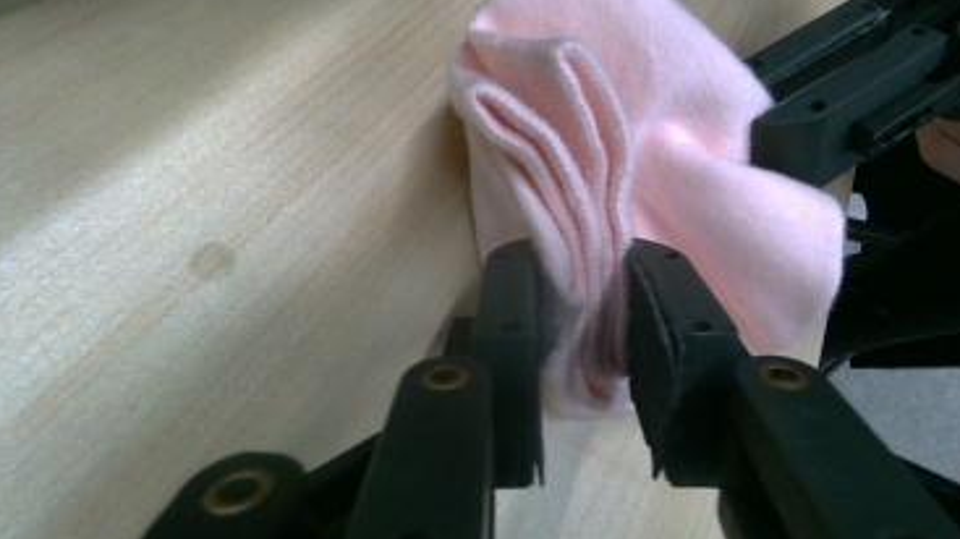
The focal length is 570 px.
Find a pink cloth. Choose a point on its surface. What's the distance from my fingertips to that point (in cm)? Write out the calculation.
Where the fingertips would meet: pixel (581, 283), depth ≈ 11.2 cm
Pink cloth: pixel (608, 100), depth ≈ 9.1 cm
Ahead = object depth − fingertip depth = 9.1 − 11.2 = -2.1 cm
Right of the fingertips ≈ 0.2 cm
Down from the fingertips ≈ -3.1 cm
Straight-line distance = √(ahead² + right² + down²) = √((-2.1)² + 0.2² + (-3.1)²) = 3.7 cm
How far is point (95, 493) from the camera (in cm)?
7.3
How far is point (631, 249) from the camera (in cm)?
9.3
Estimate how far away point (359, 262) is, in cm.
10.3
